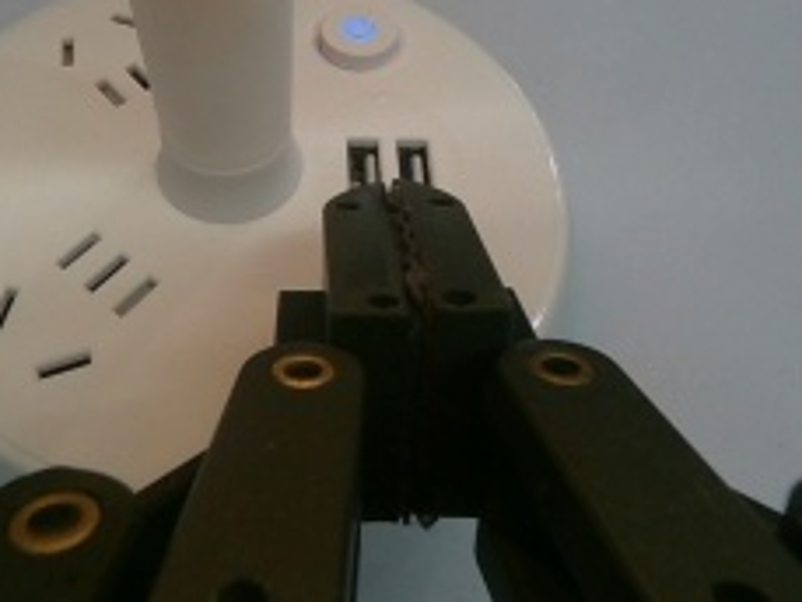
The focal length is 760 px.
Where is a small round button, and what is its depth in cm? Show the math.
Location: (358, 40)
Edge pixels: (320, 38), (397, 38)
Span in the image = 397 - 320 = 77 px
Actual span ≈ 1.5 cm
Depth = focal length · actual span / span in the image = 760 · 1.5 / 77 = 14.8 cm
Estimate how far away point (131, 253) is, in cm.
12.0
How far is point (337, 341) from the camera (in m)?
0.08
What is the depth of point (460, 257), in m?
0.09
